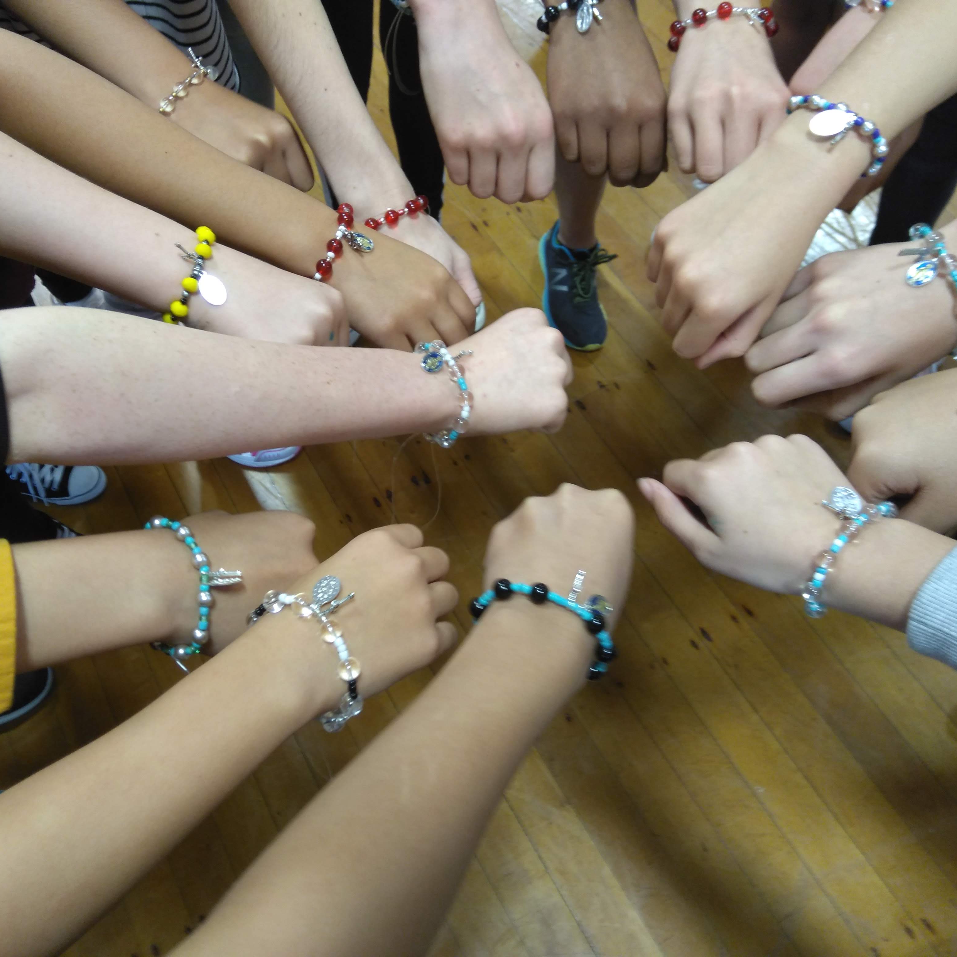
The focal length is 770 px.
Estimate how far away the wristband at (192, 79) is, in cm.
56.0
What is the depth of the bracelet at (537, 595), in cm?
36.2
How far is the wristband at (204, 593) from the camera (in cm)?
38.5
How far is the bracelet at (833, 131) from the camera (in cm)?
44.5
